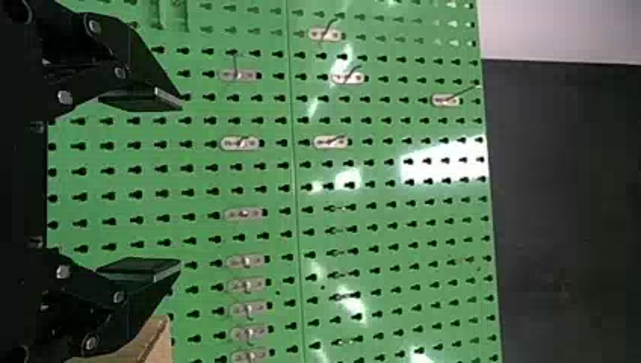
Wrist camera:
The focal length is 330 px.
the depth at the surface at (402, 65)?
~77.1 cm
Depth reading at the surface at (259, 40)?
~70.5 cm
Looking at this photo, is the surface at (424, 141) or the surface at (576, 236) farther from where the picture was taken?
the surface at (576, 236)
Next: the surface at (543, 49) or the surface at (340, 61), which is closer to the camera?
the surface at (340, 61)
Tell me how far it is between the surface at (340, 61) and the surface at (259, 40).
~18.5 cm
